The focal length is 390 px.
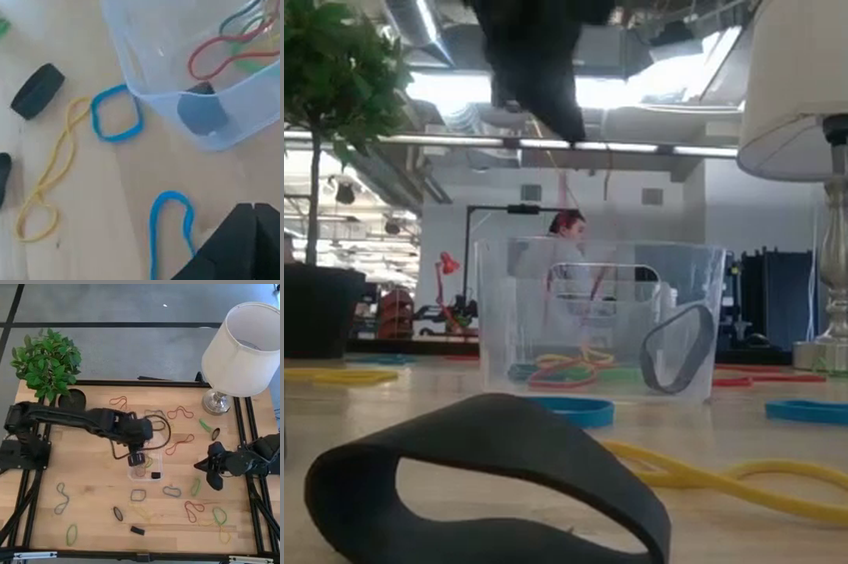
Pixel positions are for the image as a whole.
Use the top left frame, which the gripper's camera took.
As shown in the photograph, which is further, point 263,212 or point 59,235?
point 59,235

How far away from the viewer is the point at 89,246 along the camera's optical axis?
11.50 inches

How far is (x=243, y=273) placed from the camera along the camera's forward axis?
0.063 m

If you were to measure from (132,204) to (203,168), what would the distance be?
0.059 metres

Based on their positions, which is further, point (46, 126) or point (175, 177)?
point (46, 126)

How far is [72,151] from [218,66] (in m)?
0.145

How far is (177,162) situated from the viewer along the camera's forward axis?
28.9 cm

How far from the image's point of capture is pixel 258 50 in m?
0.301

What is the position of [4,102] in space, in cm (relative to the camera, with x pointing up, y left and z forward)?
(3.9, 14.2, 45.8)

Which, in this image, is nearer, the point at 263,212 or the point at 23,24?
the point at 263,212

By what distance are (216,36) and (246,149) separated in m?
0.119

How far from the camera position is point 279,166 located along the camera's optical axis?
24.3 cm

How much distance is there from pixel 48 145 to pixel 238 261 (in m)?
0.327

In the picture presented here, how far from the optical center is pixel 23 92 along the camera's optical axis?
15.97 inches

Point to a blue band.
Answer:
(170,229)

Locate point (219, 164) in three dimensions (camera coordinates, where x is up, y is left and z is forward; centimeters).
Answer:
(-1.7, -5.6, 26.8)

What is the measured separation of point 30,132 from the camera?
40.4 cm

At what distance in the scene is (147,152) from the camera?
1.018 ft
